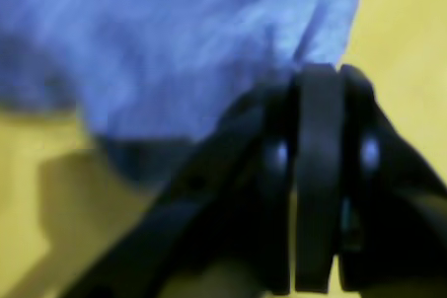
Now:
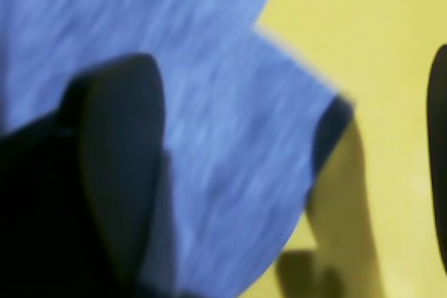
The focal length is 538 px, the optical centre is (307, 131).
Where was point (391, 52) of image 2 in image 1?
out of view
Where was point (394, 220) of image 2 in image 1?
out of view
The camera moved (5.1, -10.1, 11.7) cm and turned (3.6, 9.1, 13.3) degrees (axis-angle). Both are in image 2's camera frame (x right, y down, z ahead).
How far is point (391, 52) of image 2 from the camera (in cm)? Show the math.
In image 1: out of view, so can't triangulate
Depth by eye ~ 18.1 cm
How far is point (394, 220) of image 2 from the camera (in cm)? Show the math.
In image 1: out of view, so can't triangulate
Depth by eye ~ 17.1 cm
